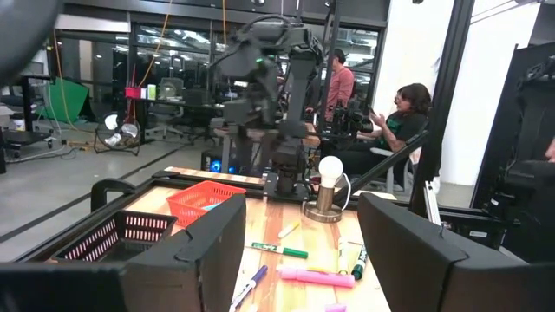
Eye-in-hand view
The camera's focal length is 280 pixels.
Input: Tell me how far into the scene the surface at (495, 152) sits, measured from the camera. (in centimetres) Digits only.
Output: 278.0
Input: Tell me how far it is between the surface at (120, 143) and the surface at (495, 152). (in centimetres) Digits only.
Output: 446.0
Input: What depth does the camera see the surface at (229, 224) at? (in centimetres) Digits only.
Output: 8.0
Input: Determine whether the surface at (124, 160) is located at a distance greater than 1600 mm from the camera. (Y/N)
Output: Y
